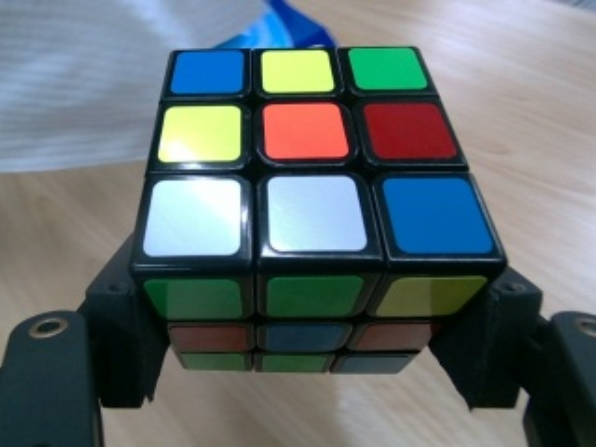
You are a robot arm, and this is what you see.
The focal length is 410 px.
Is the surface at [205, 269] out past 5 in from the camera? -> No
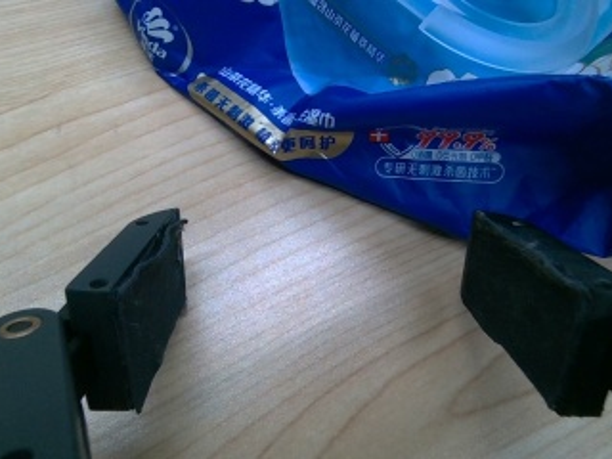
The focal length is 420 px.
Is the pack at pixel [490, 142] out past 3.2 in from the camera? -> Yes
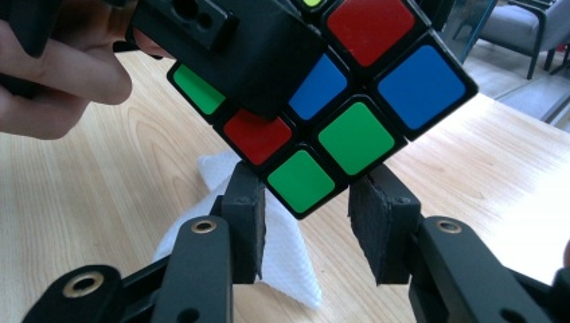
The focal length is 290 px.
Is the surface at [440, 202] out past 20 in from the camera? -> No
